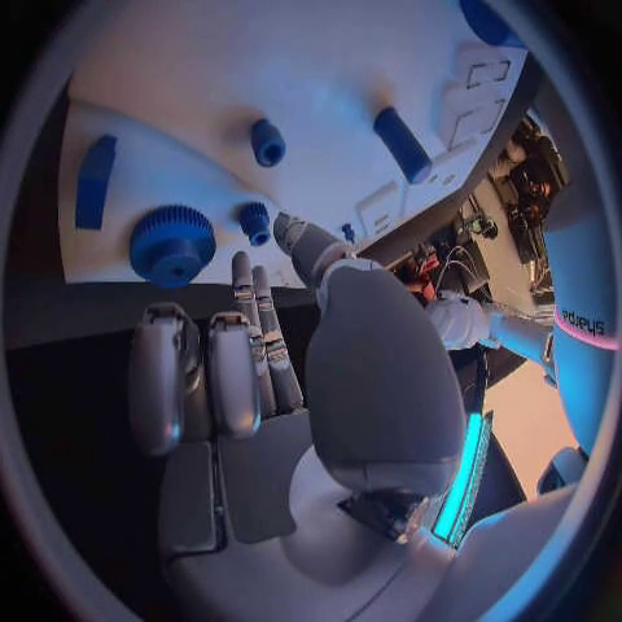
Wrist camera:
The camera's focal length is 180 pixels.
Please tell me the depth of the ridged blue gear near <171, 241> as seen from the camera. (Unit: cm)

Along the camera's viewing axis, the ridged blue gear near <171, 241> is 8.8 centimeters out.

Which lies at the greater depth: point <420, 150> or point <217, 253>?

Seen from the camera, of point <420, 150> and point <217, 253> the further one is point <217, 253>.

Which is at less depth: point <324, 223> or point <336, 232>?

Out of point <324, 223> and point <336, 232>, closest to the camera is point <324, 223>.

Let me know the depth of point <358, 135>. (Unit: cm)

The z-distance from the camera to point <358, 135> is 8.4 centimeters.

